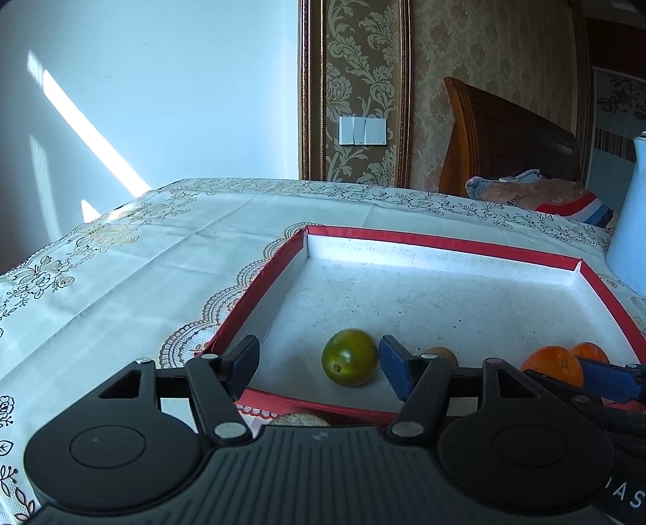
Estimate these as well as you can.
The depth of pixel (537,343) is 0.19 m.
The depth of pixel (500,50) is 1.03 m.
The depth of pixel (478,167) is 1.05 m.
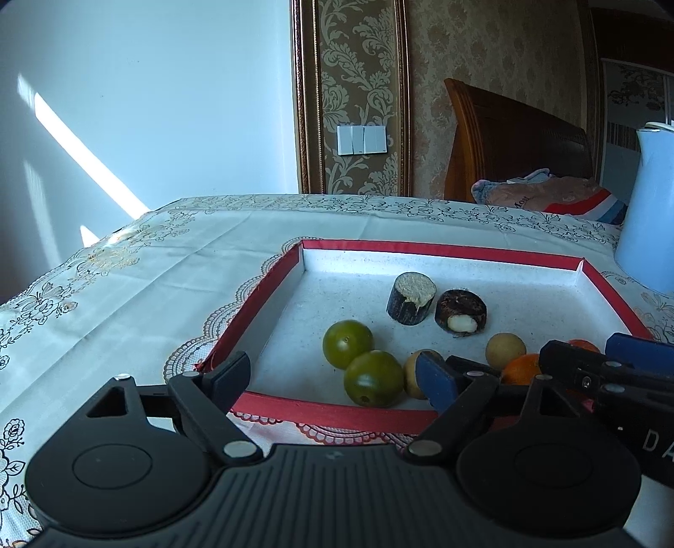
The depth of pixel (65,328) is 0.24 m.
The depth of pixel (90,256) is 0.41 m.
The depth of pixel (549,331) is 0.22 m.
